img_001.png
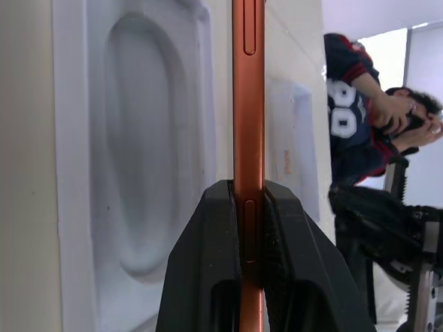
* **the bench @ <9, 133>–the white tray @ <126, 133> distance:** 52 mm.
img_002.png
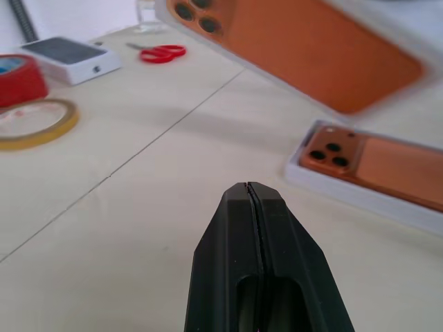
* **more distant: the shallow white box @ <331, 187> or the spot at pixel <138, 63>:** The spot at pixel <138, 63>.
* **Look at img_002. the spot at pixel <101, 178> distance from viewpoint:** 256 mm.
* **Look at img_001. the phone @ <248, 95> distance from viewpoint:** 82 mm.
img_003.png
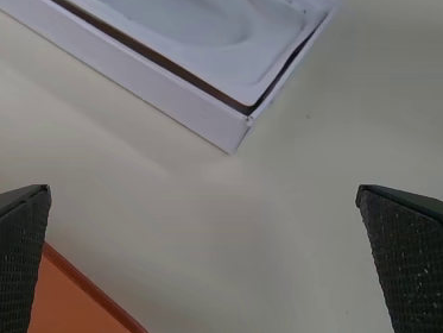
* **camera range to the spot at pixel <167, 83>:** 173 mm.
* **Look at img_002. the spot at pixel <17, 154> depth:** 293 mm.
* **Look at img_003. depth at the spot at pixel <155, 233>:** 154 mm.
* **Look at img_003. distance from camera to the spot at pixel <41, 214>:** 94 mm.
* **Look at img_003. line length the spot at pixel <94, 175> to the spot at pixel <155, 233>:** 31 mm.
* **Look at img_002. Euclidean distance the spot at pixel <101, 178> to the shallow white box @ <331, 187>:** 207 mm.
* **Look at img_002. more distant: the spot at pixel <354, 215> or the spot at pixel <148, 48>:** The spot at pixel <148, 48>.
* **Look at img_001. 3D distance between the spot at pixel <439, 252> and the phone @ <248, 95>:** 170 mm.
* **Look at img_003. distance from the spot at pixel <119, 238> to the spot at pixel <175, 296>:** 26 mm.
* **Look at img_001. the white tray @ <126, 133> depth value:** 145 mm.
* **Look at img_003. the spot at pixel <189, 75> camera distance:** 166 mm.
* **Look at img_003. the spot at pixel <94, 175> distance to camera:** 161 mm.
